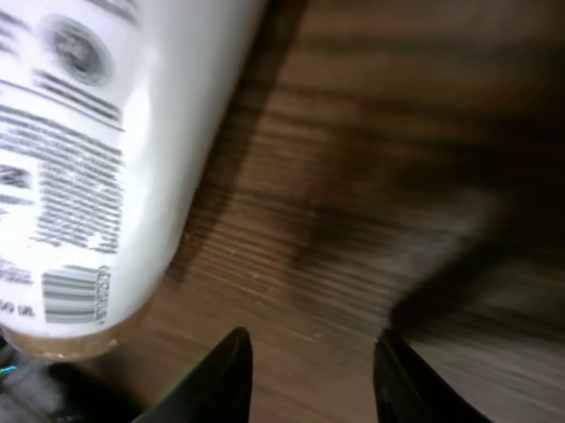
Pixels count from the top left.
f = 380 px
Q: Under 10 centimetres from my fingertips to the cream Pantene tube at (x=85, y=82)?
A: Yes.
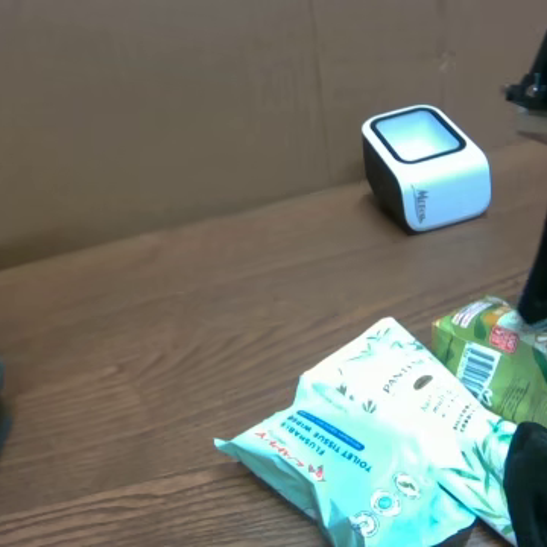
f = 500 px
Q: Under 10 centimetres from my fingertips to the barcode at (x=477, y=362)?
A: No.
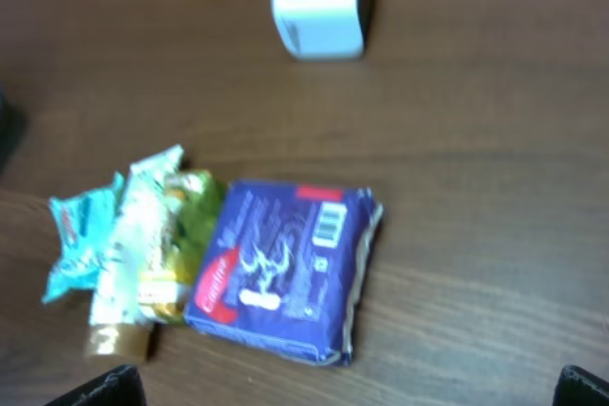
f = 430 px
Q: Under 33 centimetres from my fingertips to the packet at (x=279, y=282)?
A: Yes.
